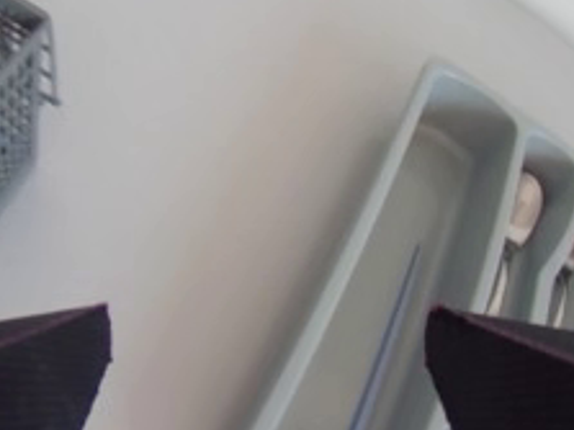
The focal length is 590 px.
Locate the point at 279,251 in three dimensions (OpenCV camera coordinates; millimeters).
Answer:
(-5, 22, 357)

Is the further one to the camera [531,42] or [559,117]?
[531,42]

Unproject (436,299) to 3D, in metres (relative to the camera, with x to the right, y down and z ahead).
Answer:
(0.096, 0.056, 0.369)

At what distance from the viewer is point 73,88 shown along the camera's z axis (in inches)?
14.20

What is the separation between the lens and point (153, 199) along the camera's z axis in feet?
1.130

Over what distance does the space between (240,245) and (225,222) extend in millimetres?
17

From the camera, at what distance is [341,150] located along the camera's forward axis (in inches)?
16.28

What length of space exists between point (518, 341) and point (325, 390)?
0.844 feet

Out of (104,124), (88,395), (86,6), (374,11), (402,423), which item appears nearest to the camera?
(88,395)

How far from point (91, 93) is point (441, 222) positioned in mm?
258

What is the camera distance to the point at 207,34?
425mm

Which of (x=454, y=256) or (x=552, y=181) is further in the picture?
(x=552, y=181)

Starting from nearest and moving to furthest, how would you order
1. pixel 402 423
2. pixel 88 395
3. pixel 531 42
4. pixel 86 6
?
pixel 88 395 < pixel 402 423 < pixel 86 6 < pixel 531 42

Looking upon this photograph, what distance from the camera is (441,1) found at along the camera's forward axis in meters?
0.561

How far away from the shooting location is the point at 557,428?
0.219 ft

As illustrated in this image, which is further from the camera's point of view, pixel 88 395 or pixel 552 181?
pixel 552 181

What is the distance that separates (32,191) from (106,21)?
0.151 meters

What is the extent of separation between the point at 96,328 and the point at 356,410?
0.805 feet

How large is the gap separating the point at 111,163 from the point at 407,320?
0.208 meters

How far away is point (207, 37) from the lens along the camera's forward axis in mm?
422

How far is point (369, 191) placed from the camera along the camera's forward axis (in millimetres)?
335

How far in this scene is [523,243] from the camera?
41.7 cm

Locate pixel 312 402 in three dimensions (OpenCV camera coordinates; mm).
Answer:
(15, 106, 317)
